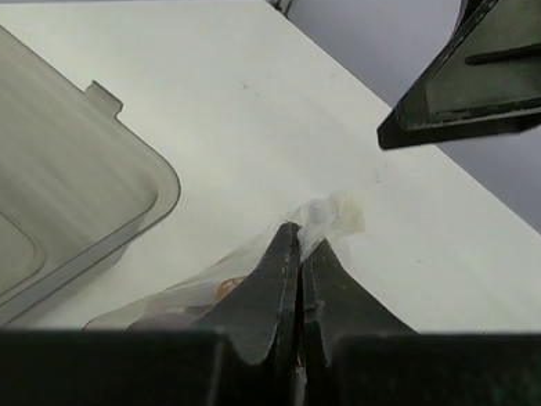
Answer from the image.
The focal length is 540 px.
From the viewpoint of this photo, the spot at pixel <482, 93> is 20.9 cm away.
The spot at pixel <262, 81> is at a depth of 71.8 cm.
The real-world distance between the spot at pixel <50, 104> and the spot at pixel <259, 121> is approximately 27.6 cm.
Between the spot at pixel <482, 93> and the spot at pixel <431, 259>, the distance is 40.3 cm.
